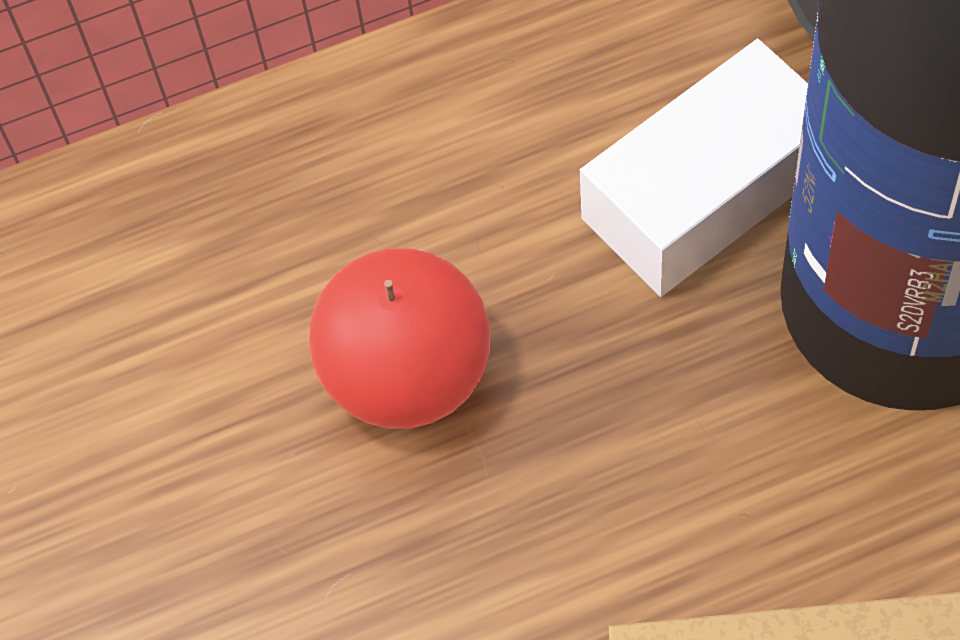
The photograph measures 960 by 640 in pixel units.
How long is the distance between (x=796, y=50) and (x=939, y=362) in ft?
0.51

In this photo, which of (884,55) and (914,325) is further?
(914,325)

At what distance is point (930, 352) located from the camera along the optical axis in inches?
25.59

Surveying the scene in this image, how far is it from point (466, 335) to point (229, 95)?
162 millimetres

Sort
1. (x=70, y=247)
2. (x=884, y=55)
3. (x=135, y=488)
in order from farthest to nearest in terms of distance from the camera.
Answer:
(x=70, y=247), (x=135, y=488), (x=884, y=55)

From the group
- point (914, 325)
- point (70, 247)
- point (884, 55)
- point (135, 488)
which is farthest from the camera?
point (70, 247)

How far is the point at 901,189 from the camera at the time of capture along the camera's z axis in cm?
57.4

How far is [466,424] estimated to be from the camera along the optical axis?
0.70m

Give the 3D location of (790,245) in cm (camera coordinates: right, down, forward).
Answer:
(10.1, -2.4, 67.1)

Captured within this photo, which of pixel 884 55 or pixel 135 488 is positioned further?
pixel 135 488

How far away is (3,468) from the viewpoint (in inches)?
27.54

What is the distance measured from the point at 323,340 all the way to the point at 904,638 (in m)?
0.20

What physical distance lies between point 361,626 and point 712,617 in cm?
11.4

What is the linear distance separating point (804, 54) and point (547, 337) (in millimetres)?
149

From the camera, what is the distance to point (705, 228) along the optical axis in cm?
69.6

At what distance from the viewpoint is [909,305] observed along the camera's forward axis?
62.6 cm

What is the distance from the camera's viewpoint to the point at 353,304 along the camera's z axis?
2.163ft

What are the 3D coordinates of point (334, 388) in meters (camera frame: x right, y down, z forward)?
(-0.047, 0.022, 0.668)

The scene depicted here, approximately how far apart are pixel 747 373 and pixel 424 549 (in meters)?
0.12

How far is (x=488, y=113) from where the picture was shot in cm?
75.4

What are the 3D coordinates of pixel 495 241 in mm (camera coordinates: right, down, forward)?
(5, -28, 729)

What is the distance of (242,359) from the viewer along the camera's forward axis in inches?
28.07
